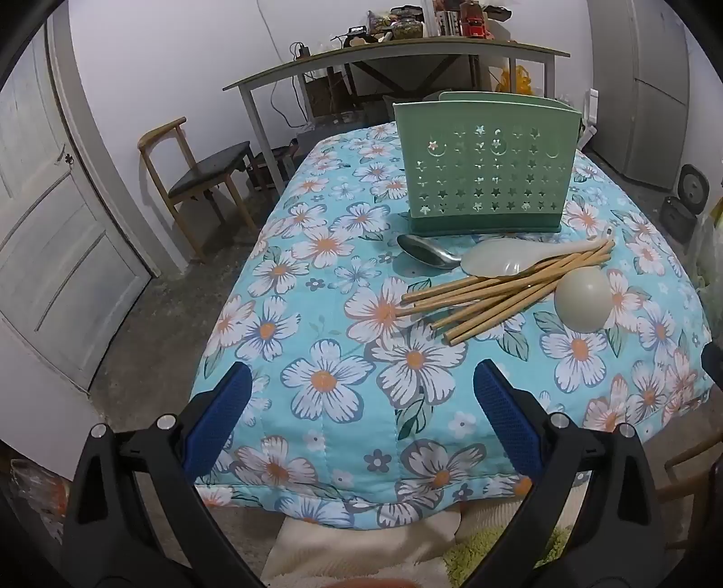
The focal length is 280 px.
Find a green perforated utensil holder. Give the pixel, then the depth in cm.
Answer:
(486, 174), 23.6 cm

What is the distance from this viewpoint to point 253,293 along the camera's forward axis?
27.7 cm

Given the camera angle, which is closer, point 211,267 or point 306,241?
point 306,241

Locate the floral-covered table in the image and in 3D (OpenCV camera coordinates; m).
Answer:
(344, 344), at (-0.015, 0.046, 0.219)

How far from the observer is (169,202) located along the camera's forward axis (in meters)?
0.974

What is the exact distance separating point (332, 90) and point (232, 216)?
3.248ft

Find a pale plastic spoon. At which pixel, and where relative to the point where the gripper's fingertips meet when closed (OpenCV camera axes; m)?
[502,258], offset (0.127, -0.061, 0.099)

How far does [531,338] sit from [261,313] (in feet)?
0.787

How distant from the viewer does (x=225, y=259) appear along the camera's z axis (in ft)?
4.024

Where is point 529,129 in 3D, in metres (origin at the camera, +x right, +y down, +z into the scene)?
(0.152, -0.144, 0.190)

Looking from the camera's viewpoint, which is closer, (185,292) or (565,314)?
(565,314)

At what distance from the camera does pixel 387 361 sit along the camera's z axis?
7.93 inches

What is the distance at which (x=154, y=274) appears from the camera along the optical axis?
4.141 feet

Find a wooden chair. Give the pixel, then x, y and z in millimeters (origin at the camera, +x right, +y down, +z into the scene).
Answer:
[199, 177], at (-699, -470, 967)

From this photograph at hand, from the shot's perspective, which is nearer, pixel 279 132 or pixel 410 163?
pixel 410 163

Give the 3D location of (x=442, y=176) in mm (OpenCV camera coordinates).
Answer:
(77, -107, 247)

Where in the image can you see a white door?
[50, 253]

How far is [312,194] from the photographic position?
1.278 ft

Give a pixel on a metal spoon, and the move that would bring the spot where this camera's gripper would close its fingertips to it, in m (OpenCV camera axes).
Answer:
(427, 251), offset (0.060, -0.068, 0.123)

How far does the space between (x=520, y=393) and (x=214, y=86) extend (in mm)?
1948

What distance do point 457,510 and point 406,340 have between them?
0.502 ft

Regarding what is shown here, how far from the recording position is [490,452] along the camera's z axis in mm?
149

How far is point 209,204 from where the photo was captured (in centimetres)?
137.1
